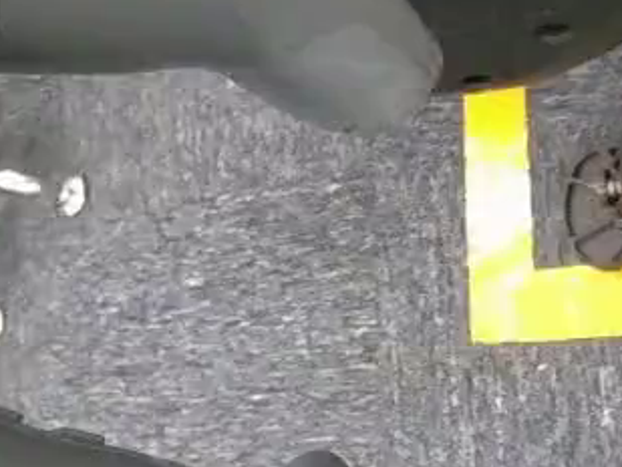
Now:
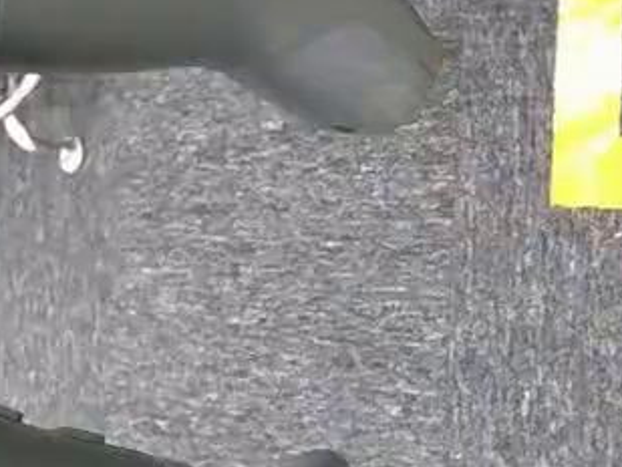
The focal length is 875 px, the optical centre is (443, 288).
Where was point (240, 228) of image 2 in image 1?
[164, 387]
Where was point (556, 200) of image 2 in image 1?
[477, 337]
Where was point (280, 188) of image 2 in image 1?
[203, 344]
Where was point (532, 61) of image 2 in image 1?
[444, 203]
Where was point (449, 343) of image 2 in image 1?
out of view
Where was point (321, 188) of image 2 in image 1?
[243, 341]
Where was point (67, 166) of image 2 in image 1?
out of view
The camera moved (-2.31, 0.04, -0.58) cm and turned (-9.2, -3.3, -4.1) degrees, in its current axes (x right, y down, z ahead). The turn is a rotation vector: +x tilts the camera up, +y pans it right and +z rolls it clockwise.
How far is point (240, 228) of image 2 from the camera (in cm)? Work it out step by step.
In image 1: (164, 387)
Lens distortion: small
Corrected for the turn = (164, 387) rotated by (9.2, 3.3, 4.1) degrees = (218, 228)
Parallax in x = 218 - 240 = -22 px
Pixels from centre = 218 - 443 = -225 px
Depth = (focal length * move right - pixels from centre * move ahead) / parallax = (875 * (-2.31) - (-225) * (-0.58)) / (-22) = (-2021.25 - 130.5) / (-22) = -2151.75 / (-22) = 97.8 cm
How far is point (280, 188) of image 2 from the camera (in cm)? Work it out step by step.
In image 1: (203, 344)
Lens distortion: small
Corrected for the turn = (203, 344) rotated by (9.2, 3.3, 4.1) degrees = (257, 188)
Parallax in x = 257 - 280 = -23 px
Pixels from centre = 257 - 443 = -186 px
Depth = (focal length * move right - pixels from centre * move ahead) / parallax = (875 * (-2.31) - (-186) * (-0.58)) / (-23) = (-2021.25 - 107.88) / (-23) = -2129.13 / (-23) = 92.6 cm
